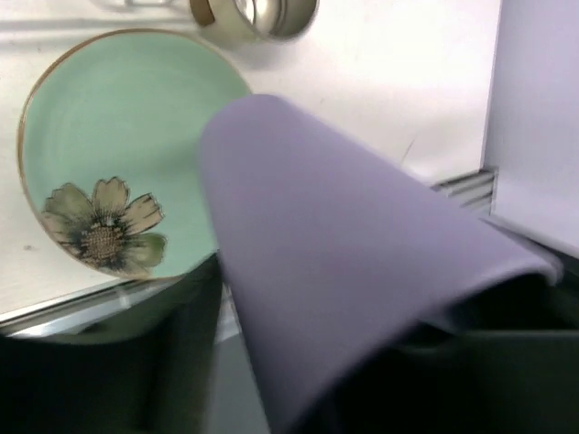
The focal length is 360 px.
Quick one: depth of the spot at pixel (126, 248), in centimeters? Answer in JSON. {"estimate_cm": 29.4}
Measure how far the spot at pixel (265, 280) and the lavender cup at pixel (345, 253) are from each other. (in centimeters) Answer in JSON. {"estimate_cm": 2.2}
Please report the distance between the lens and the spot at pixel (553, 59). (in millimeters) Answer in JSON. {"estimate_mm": 582}
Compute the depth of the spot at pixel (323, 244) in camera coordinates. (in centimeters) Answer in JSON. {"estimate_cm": 8.7}
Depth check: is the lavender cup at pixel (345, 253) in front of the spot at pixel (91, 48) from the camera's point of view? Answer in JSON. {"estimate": true}
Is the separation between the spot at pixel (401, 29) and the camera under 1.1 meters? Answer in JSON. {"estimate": true}
